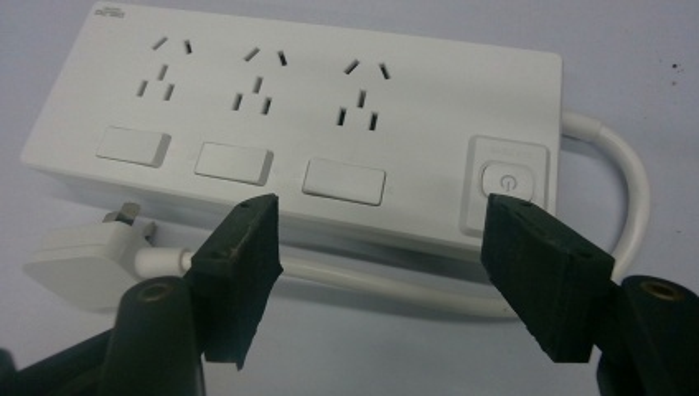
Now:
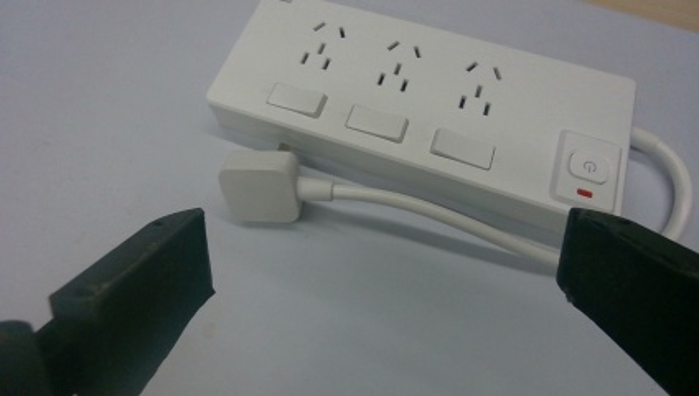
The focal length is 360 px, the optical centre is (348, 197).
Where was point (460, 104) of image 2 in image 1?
[339, 120]
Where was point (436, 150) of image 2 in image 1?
[309, 189]
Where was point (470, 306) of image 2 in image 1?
[383, 378]
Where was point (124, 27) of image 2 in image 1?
out of view
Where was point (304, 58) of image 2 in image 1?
[141, 88]
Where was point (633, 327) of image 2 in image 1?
on the gripper
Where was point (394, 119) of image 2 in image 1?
[254, 154]
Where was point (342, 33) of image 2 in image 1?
[188, 48]
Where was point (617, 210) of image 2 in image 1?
hidden
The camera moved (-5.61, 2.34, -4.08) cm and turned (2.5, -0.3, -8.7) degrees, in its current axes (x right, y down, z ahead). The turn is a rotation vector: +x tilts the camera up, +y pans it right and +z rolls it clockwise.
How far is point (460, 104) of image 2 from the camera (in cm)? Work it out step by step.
In image 1: (339, 120)
Lens distortion: small
With the camera's turn undone = (339, 120) rotated by (-2.5, 0.3, 8.7) degrees = (351, 136)
Shift in x = 351 - 460 = -109 px
Pixels from centre = 351 - 348 = 3 px
Depth = (focal length · move right - pixels from centre · move ahead) / shift = (360 · (-5.61) - 3 · (-4.08)) / (-109) = (-2019.6 - (-12.24)) / (-109) = -2007.36 / (-109) = 18.4 cm
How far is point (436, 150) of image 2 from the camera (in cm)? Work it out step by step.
In image 1: (309, 189)
Lens distortion: small
With the camera's turn undone = (309, 189) rotated by (-2.5, 0.3, 8.7) degrees = (311, 199)
Shift in x = 311 - 436 = -125 px
Pixels from centre = 311 - 348 = -37 px
Depth = (focal length · move right - pixels from centre · move ahead) / shift = (360 · (-5.61) - (-37) · (-4.08)) / (-125) = (-2019.6 - 150.96) / (-125) = -2170.56 / (-125) = 17.4 cm
